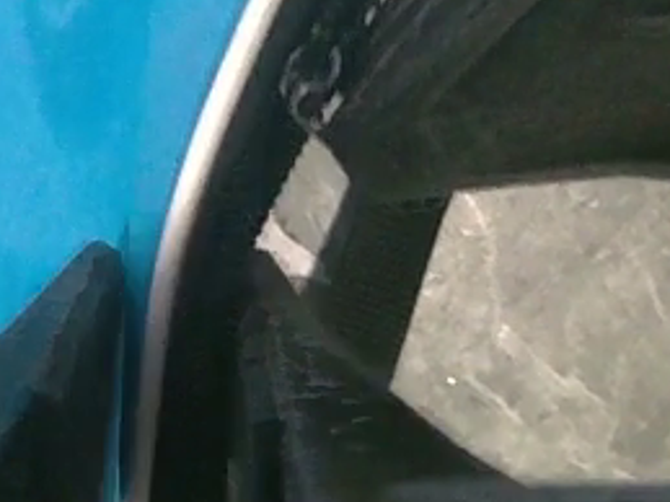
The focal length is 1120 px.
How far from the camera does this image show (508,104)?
106mm

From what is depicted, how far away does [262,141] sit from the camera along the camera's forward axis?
0.116 metres

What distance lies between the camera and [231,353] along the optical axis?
0.121 metres

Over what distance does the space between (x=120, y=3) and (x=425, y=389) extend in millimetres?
144

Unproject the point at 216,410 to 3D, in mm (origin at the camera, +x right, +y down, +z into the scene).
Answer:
(-14, 18, 129)

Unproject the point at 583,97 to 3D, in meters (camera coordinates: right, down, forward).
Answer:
(0.023, -0.014, 0.104)

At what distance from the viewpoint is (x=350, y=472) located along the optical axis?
0.255 feet

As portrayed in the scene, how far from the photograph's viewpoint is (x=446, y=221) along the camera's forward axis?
0.823 ft

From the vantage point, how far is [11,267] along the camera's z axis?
181 mm

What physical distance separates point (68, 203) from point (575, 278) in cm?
13.0

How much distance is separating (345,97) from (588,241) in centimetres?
14.9

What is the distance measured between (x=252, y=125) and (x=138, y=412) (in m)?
0.037

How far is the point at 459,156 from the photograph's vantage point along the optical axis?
0.114 metres

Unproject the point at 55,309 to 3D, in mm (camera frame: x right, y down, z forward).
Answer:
(-29, 6, 113)

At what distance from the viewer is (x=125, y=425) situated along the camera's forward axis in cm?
12.8

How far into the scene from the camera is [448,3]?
0.100 m

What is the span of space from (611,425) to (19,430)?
21.1 centimetres
